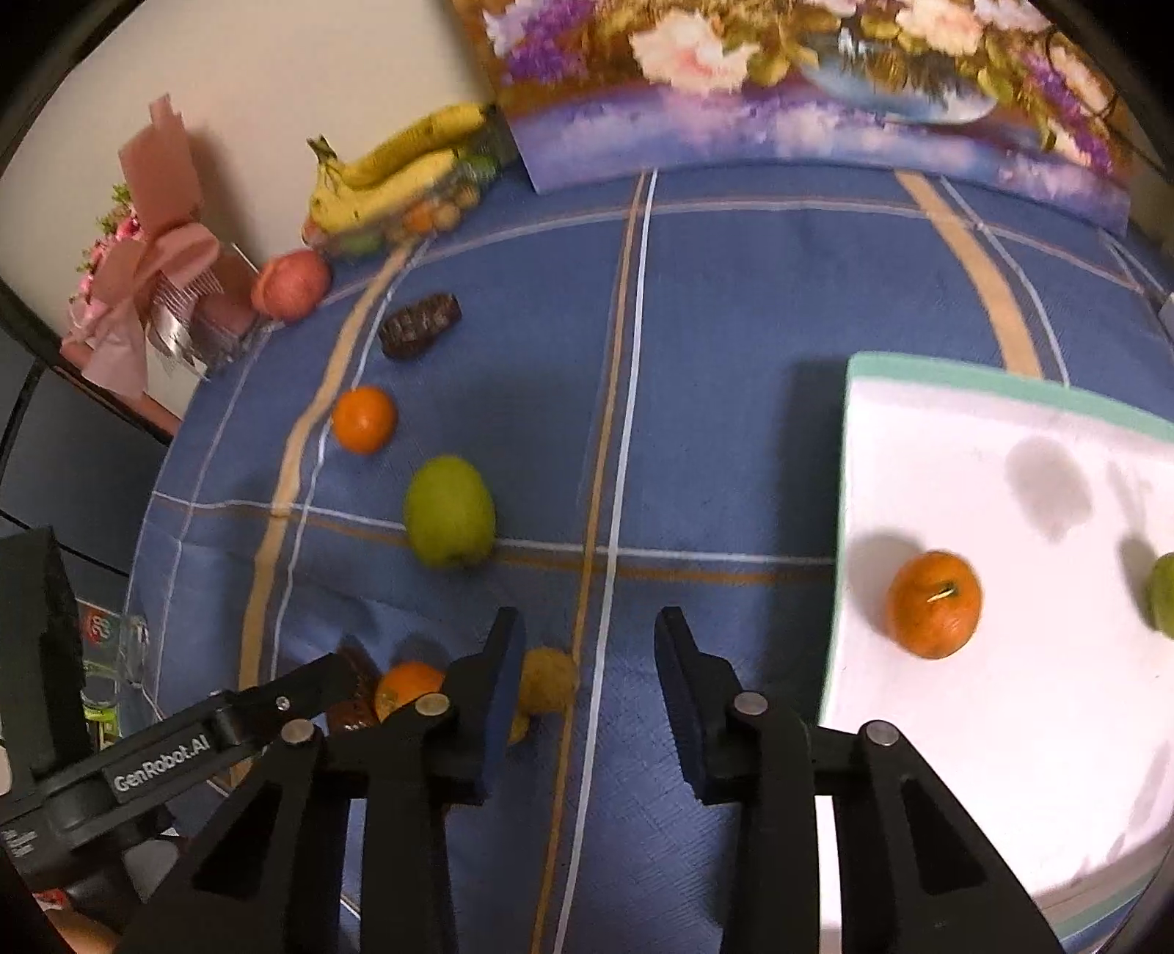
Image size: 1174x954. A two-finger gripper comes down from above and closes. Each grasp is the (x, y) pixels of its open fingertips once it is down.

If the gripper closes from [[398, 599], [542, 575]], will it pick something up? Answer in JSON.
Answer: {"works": false, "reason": "slips"}

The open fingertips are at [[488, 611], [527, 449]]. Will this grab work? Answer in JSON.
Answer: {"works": false, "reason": "slips"}

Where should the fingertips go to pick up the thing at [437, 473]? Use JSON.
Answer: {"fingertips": [[442, 600], [485, 448]]}

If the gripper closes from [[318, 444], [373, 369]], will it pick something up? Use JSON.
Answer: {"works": false, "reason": "misses"}

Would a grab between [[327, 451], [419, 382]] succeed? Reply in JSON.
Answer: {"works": true}

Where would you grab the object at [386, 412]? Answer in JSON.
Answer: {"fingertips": [[342, 469], [403, 385]]}

